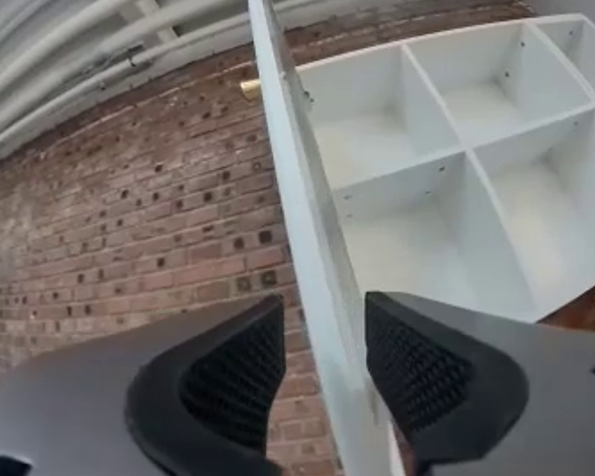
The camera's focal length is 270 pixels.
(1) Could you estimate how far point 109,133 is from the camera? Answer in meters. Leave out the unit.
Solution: 1.08
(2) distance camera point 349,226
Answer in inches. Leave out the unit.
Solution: 27
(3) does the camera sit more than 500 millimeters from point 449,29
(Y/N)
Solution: Y
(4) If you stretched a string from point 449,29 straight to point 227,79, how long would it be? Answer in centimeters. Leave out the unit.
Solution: 101
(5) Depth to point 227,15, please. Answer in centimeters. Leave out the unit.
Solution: 94
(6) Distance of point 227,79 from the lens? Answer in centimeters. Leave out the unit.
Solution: 100
